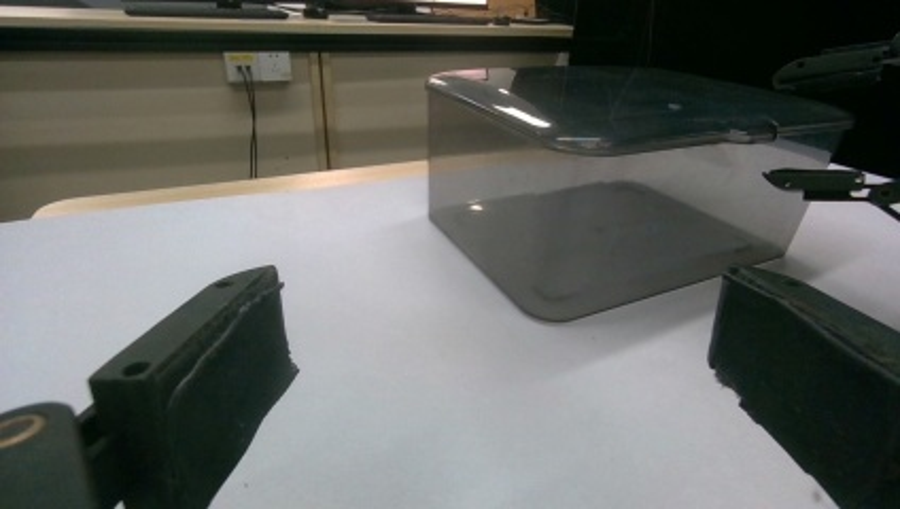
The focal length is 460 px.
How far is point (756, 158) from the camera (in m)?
0.253
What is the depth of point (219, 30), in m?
0.922
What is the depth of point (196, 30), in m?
0.906
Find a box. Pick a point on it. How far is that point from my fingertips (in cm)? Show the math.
Where the fingertips would meet: at (489, 285), depth ≈ 11.4 cm
Box: at (603, 198), depth ≈ 21.6 cm
Forward = object depth - fingertip depth = 21.6 - 11.4 = 10.2 cm
Right of the fingertips ≈ 6.2 cm
Down from the fingertips ≈ -3.4 cm
Straight-line distance = √(forward² + right² + down²) = √(10.2² + 6.2² + (-3.4)²) = 12.4 cm
